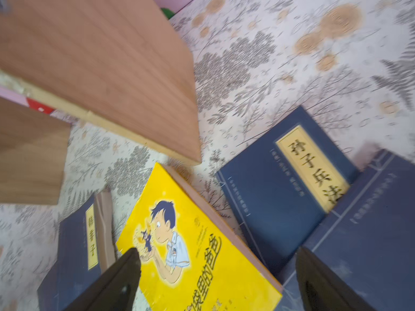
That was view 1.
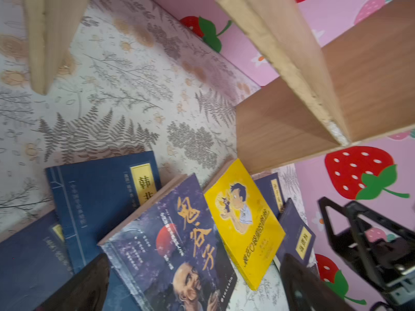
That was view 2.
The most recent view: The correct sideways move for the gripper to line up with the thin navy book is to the left.
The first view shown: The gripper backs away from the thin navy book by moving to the left.
